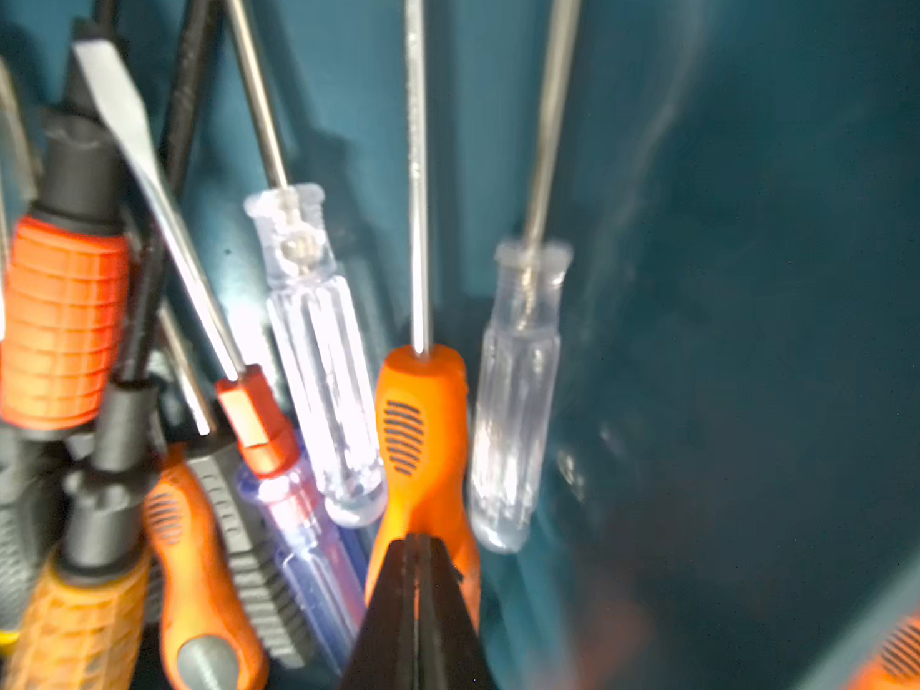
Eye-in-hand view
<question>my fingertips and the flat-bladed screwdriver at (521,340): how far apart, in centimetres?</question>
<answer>5.2</answer>
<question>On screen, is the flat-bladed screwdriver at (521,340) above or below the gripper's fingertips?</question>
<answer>above</answer>
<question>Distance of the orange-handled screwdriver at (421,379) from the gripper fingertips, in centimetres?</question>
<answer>4.2</answer>
